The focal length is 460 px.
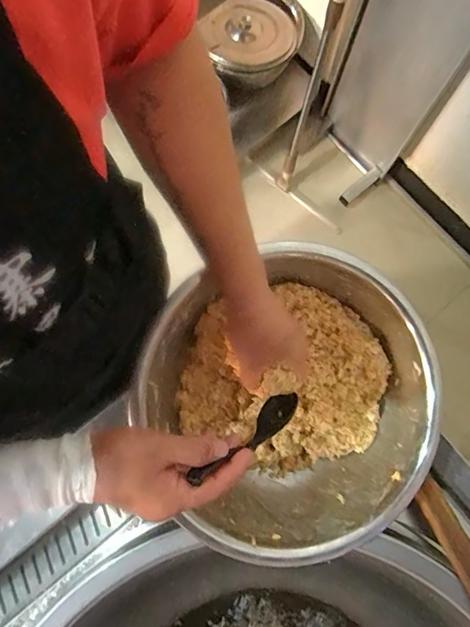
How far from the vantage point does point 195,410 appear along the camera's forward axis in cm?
59.8

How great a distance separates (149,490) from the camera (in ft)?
1.177

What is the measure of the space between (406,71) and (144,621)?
1.416m

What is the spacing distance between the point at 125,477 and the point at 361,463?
0.382 metres

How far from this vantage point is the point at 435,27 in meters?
1.134

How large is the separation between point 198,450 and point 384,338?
34.1cm

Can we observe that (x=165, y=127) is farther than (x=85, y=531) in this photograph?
No

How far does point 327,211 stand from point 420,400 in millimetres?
1043

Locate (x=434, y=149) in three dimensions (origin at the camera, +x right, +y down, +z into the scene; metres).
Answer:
(0.563, -0.463, 1.289)

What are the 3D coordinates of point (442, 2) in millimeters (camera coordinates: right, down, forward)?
(490, -733, 1081)

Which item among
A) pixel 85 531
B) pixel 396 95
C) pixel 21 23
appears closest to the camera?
pixel 21 23

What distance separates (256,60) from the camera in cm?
136.3

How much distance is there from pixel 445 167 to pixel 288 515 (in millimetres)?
1095

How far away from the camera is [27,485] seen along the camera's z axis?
0.346 metres

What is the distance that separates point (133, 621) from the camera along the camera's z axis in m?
0.715

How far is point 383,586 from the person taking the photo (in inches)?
25.89

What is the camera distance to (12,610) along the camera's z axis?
2.059 feet

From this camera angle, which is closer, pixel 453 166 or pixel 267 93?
pixel 453 166

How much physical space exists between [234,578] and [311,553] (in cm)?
26.1

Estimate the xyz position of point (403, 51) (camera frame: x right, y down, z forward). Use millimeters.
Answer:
(455, -708, 1237)

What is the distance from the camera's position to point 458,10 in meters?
1.063

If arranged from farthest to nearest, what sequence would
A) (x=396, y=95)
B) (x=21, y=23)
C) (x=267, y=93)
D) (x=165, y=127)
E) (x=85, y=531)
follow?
1. (x=267, y=93)
2. (x=396, y=95)
3. (x=85, y=531)
4. (x=165, y=127)
5. (x=21, y=23)
